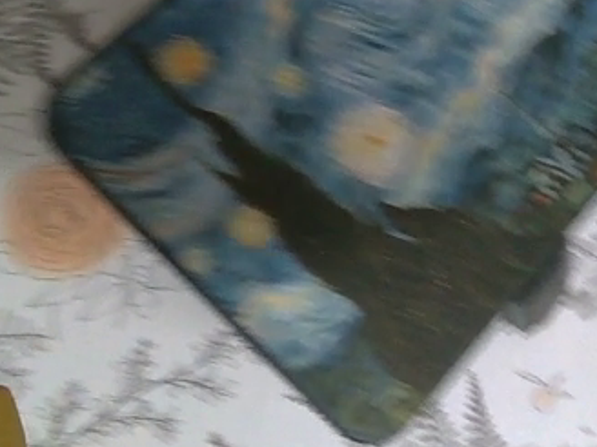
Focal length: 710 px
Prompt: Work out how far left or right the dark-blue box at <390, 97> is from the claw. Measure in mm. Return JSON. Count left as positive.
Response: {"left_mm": -6}

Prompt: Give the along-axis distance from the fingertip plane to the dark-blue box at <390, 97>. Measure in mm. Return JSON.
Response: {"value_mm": 116}

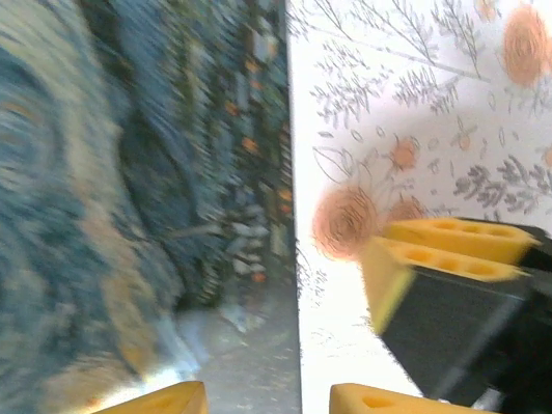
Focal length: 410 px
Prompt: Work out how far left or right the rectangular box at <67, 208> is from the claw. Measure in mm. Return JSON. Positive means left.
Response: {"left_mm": 83}

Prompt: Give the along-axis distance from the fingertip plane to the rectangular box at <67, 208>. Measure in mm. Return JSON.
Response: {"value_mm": 76}

